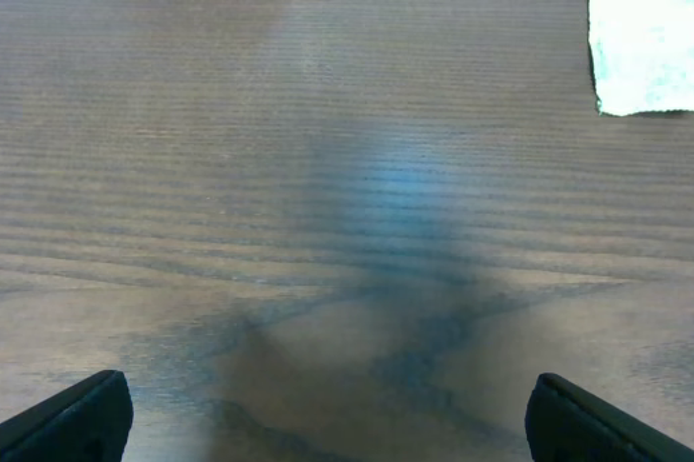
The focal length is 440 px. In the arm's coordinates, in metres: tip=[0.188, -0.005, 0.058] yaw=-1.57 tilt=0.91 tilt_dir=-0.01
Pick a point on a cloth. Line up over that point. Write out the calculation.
Cloth: pixel (667, 44)
Spot straight below the gripper: (318, 417)
Gap right in the picture ~ 0.195 m
Gap up in the picture ~ 0.197 m
Picture right, in the arm's axes = (cos(yaw), sin(yaw)) = (cos(-1.57), sin(-1.57)) = (0.001, -1.000)
Picture up, in the arm's axes = (-sin(yaw), cos(yaw)) = (1.000, 0.001)
Move = gap right * picture right + gap up * picture up = 0.195 * (0.001, -1.000) + 0.197 * (1.000, 0.001) = (0.197, -0.195) m
Target = tip + move = (0.188, -0.005) + (0.197, -0.195) = (0.385, -0.200) m
Distance to move = sqrt(0.197**2 + (-0.195)**2) = 0.277 m
Lined up already (within 0.02 m)? 0.277 >= 0.02, so no
